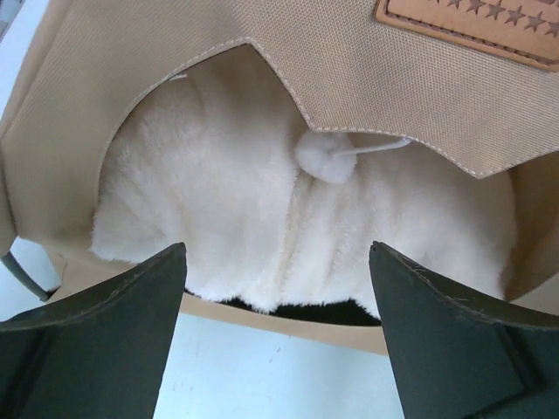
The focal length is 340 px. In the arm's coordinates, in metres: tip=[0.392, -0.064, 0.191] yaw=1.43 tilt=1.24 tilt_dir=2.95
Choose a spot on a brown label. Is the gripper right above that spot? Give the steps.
Brown label: pixel (472, 22)
Where the gripper would land: (251, 297)
Error right in the image: about 0.039 m
Error up in the image: about 0.043 m
Image right, in the arm's axes = (cos(yaw), sin(yaw)) = (cos(1.43), sin(1.43)) = (0.140, 0.990)
Image up, in the arm's axes = (-sin(yaw), cos(yaw)) = (-0.990, 0.140)
Move = error right * image right + error up * image up = 0.039 * (0.140, 0.990) + 0.043 * (-0.990, 0.140) = (-0.037, 0.045) m
Goal = tip + move = (0.392, -0.064) + (-0.037, 0.045) = (0.355, -0.019) m
Distance to move = sqrt((-0.037)^2 + 0.045^2) = 0.058 m
Lined up (within 0.02 m)? 0.058 >= 0.02, so no
